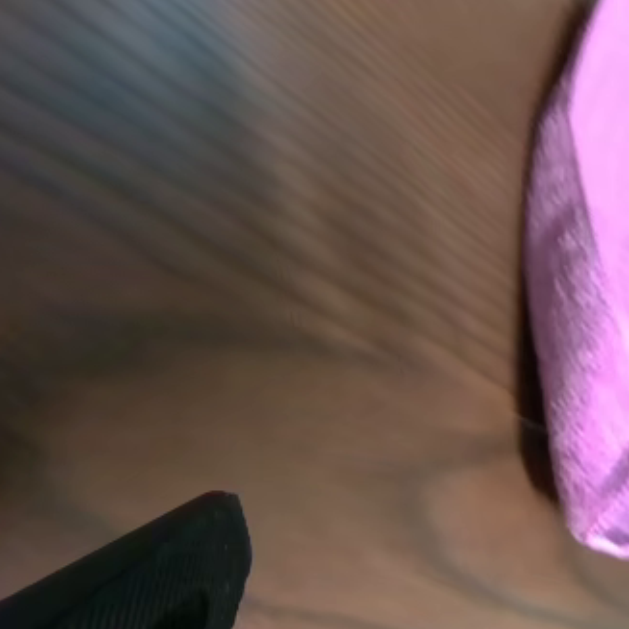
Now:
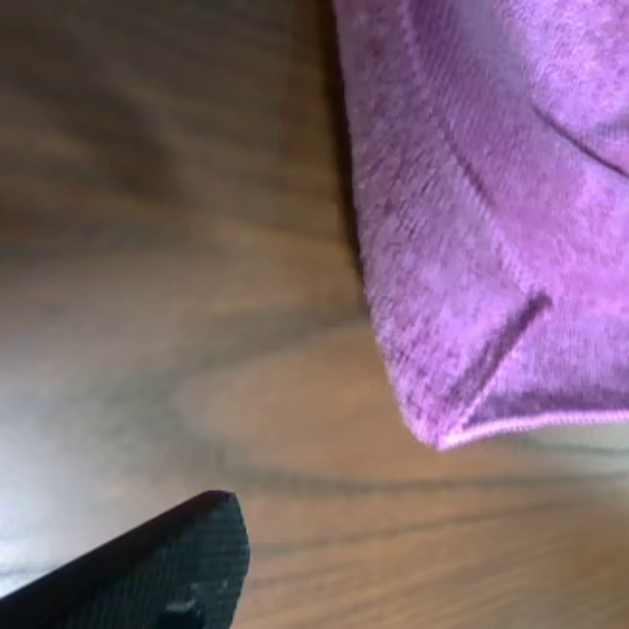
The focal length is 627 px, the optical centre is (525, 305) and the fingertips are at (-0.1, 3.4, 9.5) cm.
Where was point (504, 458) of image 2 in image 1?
[589, 601]
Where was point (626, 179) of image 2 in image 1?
out of view
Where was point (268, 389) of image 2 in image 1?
[465, 496]
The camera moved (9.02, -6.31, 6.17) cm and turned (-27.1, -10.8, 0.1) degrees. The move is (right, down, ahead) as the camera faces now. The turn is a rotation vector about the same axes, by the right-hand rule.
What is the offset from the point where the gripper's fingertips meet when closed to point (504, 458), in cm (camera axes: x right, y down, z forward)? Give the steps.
Same point in image 1: (589, 601)
Lens distortion: small
Without the rotation = (589, 601) rotated by (27.1, 10.8, -0.1) degrees = (702, 288)
Shift in x = 702 − 504 = 198 px
Pixels from centre = 702 − 525 = 177 px
Depth = (focal length × move right − pixels from centre × move ahead) / shift = (627 × 9.02 − 177 × 6.17) / 198 = (5655.54 − 1092.09) / 198 = 4563.45 / 198 = 23.0 cm
Right of the camera = (x − centre x) × depth / focal length = (504 − 525) × 23.0 / 627 = -0.8 cm
Down from the camera = (y − centre y) × depth / focal length = (458 − 305) × 23.0 / 627 = 5.6 cm
Offset = (right, down, depth) − fingertips = (-0.8, 5.6, 23.0) − (-0.1, 3.4, 9.5) = (-0.7, 2.2, 13.5) cm
If I closed now, would that point be between the fingertips? no
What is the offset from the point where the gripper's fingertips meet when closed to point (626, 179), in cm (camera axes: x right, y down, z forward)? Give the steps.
Same point in image 1: out of view, so can't triangulate
Depth ≈ 21.8 cm
Right of the camera = (x − centre x) × depth / focal length = (626 − 525) × 21.8 / 627 = 3.5 cm
Down from the camera = (y − centre y) × depth / focal length = (179 − 305) × 21.8 / 627 = -4.4 cm
Offset = (right, down, depth) − fingertips = (3.5, -4.4, 21.8) − (-0.1, 3.4, 9.5) = (3.6, -7.8, 12.3) cm
If I closed now, would that point be between the fingertips? no
